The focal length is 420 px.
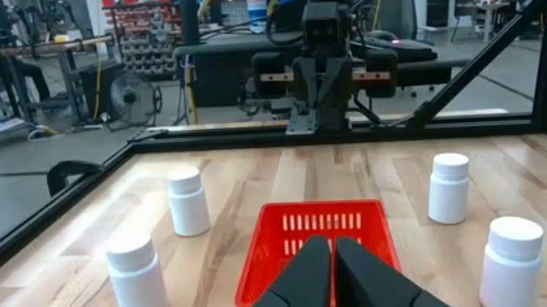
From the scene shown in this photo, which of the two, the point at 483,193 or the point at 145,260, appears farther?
the point at 483,193

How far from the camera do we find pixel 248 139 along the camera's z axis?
0.550m

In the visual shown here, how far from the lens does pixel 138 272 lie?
27.8 cm

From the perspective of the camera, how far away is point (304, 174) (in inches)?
18.11

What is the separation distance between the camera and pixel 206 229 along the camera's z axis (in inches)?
14.99

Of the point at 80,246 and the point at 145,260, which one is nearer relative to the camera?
the point at 145,260

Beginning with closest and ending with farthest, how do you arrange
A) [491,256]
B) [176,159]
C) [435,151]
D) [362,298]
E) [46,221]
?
[362,298]
[491,256]
[46,221]
[435,151]
[176,159]

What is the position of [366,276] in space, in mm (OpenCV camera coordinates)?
(18, 24, 79)

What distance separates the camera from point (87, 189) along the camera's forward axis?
481 mm

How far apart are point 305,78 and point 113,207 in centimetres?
24.5

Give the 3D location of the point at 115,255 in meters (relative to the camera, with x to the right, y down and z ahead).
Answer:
(-0.102, 0.067, 0.274)

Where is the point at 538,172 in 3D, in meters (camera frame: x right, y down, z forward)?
(0.271, 0.019, 0.416)

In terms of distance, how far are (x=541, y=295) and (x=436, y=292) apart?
0.226 ft

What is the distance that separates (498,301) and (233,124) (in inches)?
17.20

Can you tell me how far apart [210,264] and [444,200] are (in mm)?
204

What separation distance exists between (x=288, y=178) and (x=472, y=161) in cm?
20.1

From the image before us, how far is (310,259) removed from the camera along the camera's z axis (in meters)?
0.088

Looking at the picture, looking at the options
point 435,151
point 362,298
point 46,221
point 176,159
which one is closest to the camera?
point 362,298

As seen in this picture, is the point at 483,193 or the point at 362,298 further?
the point at 483,193

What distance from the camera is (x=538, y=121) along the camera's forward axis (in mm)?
525

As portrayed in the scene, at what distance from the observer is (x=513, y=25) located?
554 millimetres

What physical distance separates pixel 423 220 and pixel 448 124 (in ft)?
0.690

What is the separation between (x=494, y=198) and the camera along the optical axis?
0.383 meters
